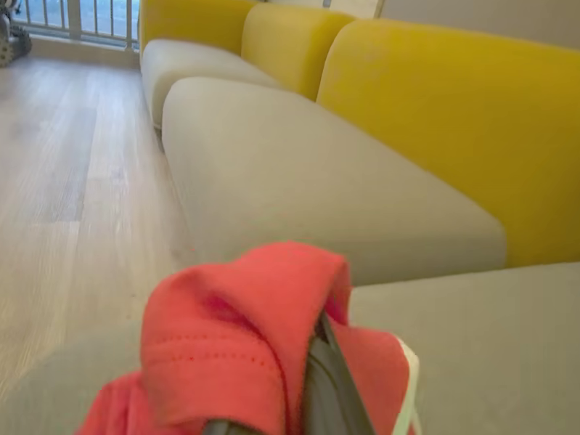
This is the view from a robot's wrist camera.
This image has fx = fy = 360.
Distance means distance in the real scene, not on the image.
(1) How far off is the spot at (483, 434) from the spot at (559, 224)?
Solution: 0.57 m.
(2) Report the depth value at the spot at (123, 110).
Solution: 1.97 m.
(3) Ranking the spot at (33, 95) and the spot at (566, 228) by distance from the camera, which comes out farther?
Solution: The spot at (33, 95).
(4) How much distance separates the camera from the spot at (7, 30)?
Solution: 2.32 m.
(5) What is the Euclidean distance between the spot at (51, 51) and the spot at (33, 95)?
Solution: 1.18 m.
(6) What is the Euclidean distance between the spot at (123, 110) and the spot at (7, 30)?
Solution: 1.19 m.
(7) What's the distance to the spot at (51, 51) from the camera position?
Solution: 2.78 m.
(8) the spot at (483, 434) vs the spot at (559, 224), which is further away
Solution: The spot at (559, 224).
